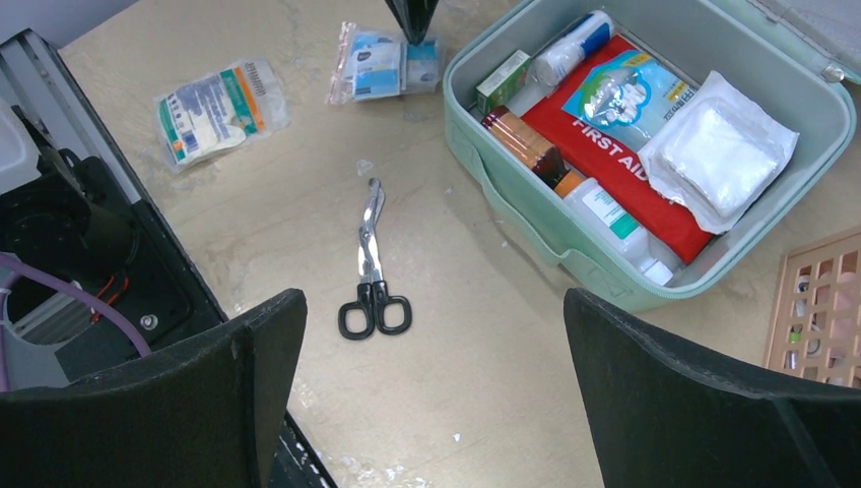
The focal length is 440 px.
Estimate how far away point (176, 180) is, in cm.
42.9
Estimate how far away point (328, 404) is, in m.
0.363
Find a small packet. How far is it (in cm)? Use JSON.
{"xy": [222, 111], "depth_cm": 43.6}
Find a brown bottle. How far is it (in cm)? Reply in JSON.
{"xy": [539, 155], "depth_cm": 35.6}
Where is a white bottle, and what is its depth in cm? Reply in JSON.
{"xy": [622, 234], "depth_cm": 33.4}
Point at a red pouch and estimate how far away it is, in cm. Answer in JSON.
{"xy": [596, 153], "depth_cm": 38.7}
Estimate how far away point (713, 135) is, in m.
0.353
